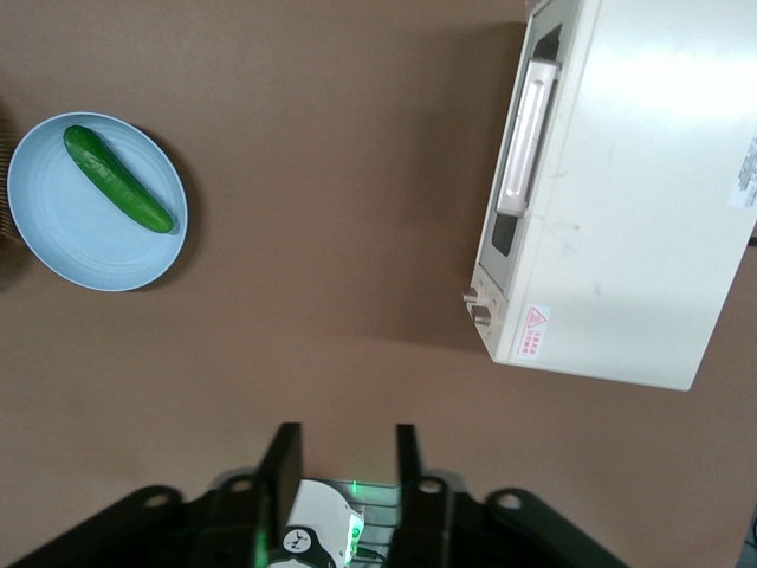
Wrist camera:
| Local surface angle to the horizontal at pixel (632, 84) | 2 degrees |
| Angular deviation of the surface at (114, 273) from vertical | 69 degrees |
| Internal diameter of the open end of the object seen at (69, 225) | 0.216 m |
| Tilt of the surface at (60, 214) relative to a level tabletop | 2 degrees |
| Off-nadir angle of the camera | 16 degrees |
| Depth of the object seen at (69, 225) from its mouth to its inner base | 0.018 m |
